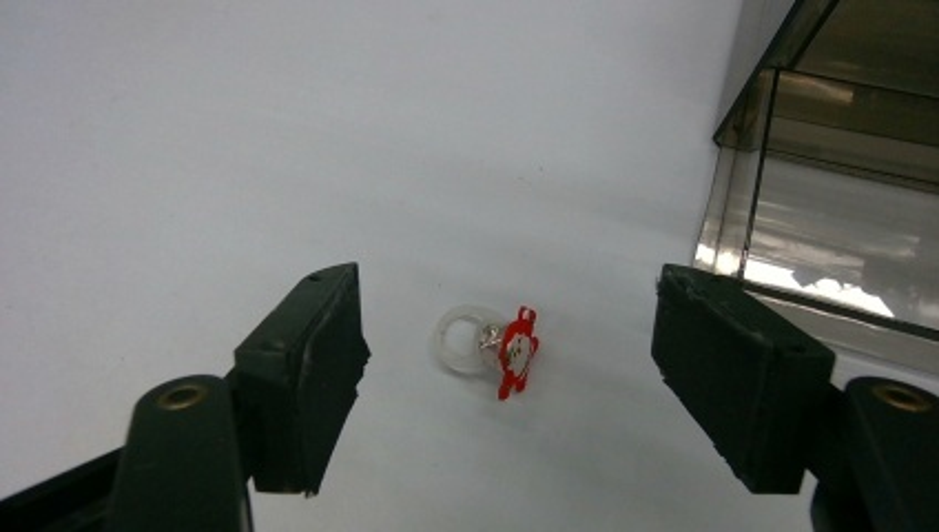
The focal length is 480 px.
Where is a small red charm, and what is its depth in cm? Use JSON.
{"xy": [519, 342], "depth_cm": 14.3}
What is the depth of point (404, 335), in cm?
16.6
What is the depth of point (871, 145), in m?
0.167
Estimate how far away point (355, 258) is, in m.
0.179
